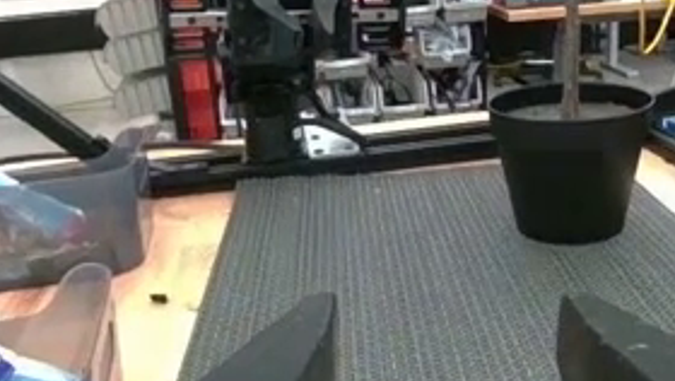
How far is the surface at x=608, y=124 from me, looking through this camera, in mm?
549

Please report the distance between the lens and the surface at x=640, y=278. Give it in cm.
51.4

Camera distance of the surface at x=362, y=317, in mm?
511

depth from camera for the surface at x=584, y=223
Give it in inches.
22.8

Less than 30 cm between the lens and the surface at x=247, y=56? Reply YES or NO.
NO.

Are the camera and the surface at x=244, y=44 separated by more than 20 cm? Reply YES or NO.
YES.

